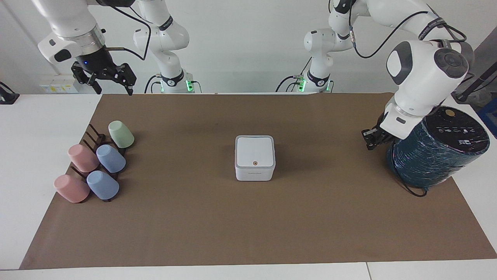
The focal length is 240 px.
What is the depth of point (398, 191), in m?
0.94
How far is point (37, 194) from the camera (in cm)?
89.8
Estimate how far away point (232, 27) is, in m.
1.61
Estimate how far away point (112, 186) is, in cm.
86.8
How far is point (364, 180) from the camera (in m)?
0.96
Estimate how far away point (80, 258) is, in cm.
77.8
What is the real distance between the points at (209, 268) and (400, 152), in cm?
82.1
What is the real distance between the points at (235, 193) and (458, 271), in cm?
79.1
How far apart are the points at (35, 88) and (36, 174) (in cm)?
141.5
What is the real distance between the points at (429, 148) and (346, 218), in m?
0.37
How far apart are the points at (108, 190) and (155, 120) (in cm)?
39.1
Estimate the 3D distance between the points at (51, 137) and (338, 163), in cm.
125.5
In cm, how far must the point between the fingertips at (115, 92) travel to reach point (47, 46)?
21.2
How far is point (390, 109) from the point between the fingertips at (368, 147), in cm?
22.1
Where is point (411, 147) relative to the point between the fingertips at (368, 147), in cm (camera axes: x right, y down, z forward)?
20.4, 0.4, 9.1
